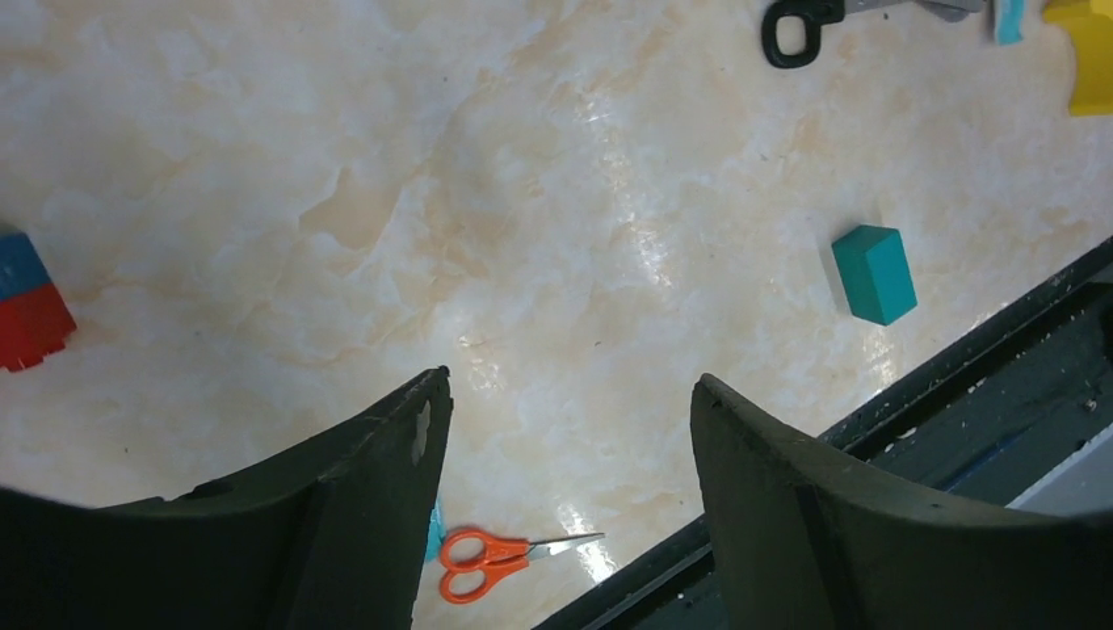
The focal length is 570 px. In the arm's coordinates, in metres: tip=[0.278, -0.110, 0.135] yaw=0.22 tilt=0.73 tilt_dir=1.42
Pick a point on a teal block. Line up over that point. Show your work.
Teal block: at (870, 259)
Spot straight below the gripper: (484, 306)
Gap right in the picture ≈ 0.206 m
Gap up in the picture ≈ 0.019 m
Picture right, in the arm's axes = (cos(yaw), sin(yaw)) = (cos(0.22), sin(0.22)) = (0.976, 0.218)
Picture up, in the arm's axes = (-sin(yaw), cos(yaw)) = (-0.218, 0.976)
Move = gap right × picture right + gap up × picture up = 0.206 × (0.976, 0.218) + 0.019 × (-0.218, 0.976) = (0.197, 0.063) m
Goal = tip + move = (0.278, -0.110) + (0.197, 0.063) = (0.475, -0.047) m
Distance to move = √(0.197² + 0.063²) = 0.207 m
Lined up already (within 0.02 m)? 0.207 ≥ 0.02, so no
